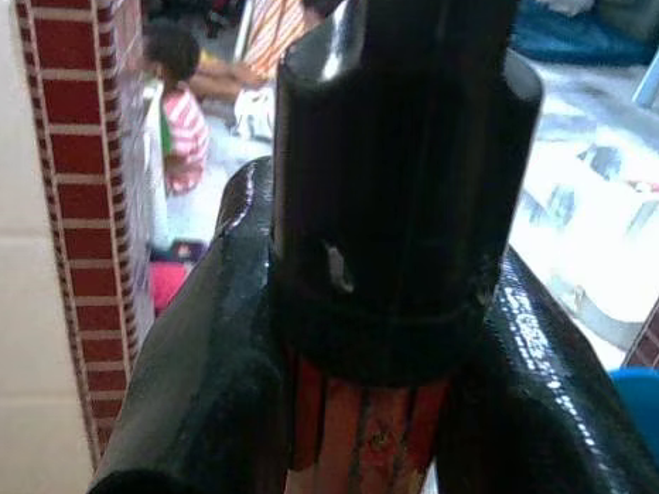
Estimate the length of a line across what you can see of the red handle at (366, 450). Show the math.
Physical size ≈ 1.6 cm
Edges: (297, 441), (432, 459)
Apparent size = √((432 − 297)² + (459 − 441)²) = 136 px
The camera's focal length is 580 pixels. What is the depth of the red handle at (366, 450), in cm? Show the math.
Depth = focal length × physical size ÷ apparent size = 580 × 1.6 ÷ 136 = 6.8 cm
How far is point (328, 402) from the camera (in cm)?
6.3
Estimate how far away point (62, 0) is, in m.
0.438
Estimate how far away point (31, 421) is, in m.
0.702
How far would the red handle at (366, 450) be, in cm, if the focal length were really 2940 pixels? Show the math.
Depth = focal length × physical size ÷ apparent size = 2940 × 1.6 ÷ 136 = 34.6 cm
